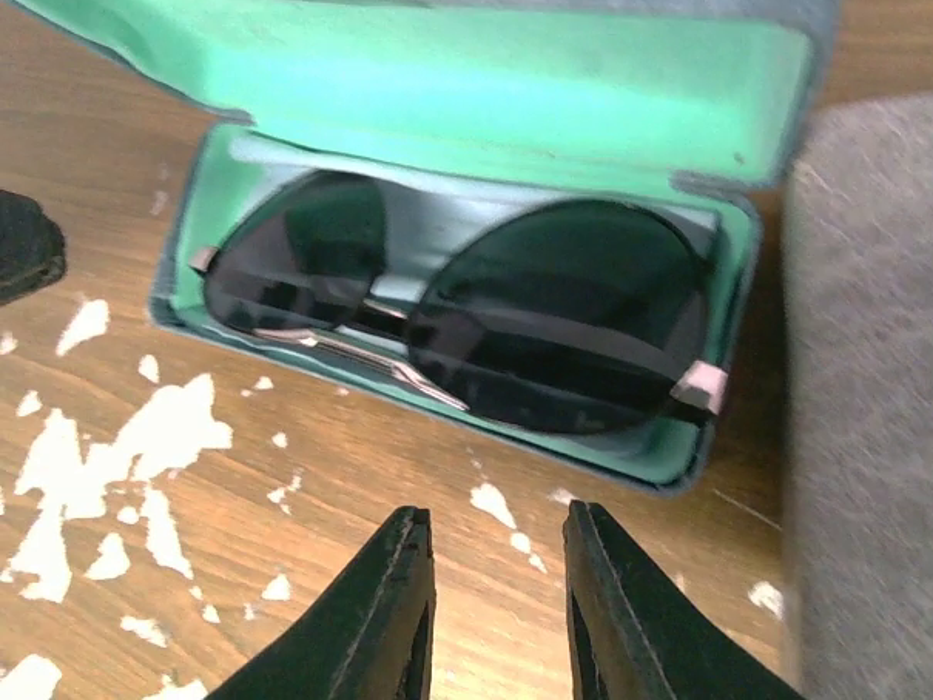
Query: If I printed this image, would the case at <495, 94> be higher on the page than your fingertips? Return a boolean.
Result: True
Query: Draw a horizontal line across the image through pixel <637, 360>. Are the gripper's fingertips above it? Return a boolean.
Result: False
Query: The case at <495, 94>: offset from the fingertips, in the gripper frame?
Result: 0.1 cm left, 6.1 cm up, 6.5 cm forward
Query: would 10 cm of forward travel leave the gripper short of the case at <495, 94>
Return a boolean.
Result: False
